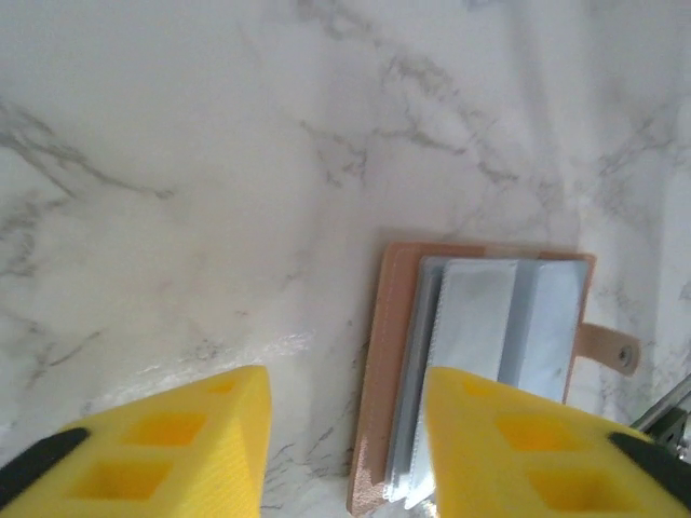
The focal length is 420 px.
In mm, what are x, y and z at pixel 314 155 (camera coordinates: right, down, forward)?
(-9, -30, 127)

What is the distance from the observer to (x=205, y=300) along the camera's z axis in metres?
0.115

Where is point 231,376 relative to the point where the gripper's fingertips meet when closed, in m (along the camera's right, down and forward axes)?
(-0.023, -0.006, -0.011)

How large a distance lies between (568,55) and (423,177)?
0.110 meters

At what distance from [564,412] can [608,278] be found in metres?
0.240

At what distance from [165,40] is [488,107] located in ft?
0.407

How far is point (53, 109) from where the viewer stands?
8.8 cm

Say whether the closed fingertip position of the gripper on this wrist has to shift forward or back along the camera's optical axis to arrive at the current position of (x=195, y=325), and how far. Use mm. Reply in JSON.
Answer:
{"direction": "forward", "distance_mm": 19}

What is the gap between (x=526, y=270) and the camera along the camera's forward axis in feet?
0.615

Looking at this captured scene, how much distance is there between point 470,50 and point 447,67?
0.57 inches

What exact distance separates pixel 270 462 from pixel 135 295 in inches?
2.81

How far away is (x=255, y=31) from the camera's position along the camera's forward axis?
0.110 meters

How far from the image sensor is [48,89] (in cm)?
8.7

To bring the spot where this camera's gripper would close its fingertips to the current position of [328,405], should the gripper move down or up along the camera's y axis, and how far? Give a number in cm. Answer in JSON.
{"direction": "down", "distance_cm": 2.2}

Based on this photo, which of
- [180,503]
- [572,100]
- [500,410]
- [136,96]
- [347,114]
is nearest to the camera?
[180,503]

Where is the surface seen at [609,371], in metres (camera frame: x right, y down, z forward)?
(0.189, 0.082, 0.298)

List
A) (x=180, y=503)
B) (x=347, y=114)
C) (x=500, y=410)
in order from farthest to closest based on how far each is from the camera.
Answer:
1. (x=347, y=114)
2. (x=500, y=410)
3. (x=180, y=503)

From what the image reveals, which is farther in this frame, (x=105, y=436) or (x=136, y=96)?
(x=136, y=96)

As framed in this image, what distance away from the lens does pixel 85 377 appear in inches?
3.96

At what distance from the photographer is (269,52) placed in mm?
113

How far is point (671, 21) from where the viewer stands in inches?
10.06

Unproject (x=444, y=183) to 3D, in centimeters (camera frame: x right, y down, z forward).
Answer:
(3.9, -2.8, 16.3)

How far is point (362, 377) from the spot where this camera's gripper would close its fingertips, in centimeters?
6.2

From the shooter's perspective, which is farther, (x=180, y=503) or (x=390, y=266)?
(x=390, y=266)

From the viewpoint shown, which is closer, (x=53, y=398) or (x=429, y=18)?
(x=53, y=398)

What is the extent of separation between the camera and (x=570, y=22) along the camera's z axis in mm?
194

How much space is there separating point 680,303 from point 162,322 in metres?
0.431
